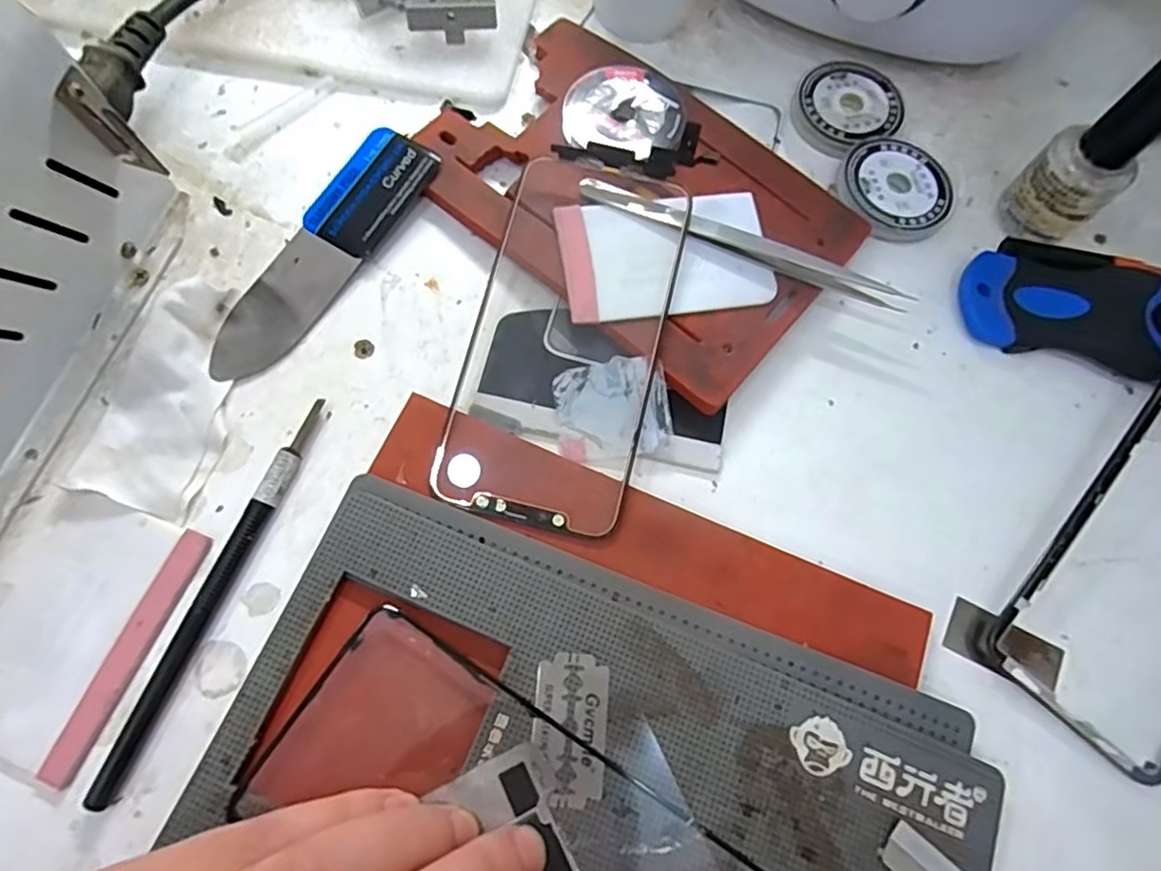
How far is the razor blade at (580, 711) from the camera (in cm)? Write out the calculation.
Edge pixels: (574, 652), (563, 808)
Physical size across the line of sight ≈ 4.7 cm
Apparent size = √((574 - 563)² + (808 - 652)²) = 156 px
Focal length ≈ 640 px
Distance = focal length × physical size / apparent size = 640 × 4.7 / 156 = 19.3 cm
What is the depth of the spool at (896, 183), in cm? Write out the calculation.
Edge pixels: (838, 189), (953, 189)
Physical size across the line of sight ≈ 4.9 cm
Apparent size = 953 - 838 = 115 px
Distance = focal length × physical size / apparent size = 640 × 4.9 / 115 = 27.3 cm
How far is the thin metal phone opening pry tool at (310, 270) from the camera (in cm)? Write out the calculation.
Edge pixels: (414, 141), (217, 380)
Physical size across the line of sight ≈ 12.0 cm
Apparent size = √((414 - 217)² + (380 - 141)²) = 310 px
Distance = focal length × physical size / apparent size = 640 × 12.0 / 310 = 24.8 cm
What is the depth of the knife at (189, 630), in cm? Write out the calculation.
Edge pixels: (324, 400), (91, 811)
Physical size across the line of sight ≈ 15.6 cm
Apparent size = √((324 - 91)² + (811 - 400)²) = 472 px
Distance = focal length × physical size / apparent size = 640 × 15.6 / 472 = 21.2 cm
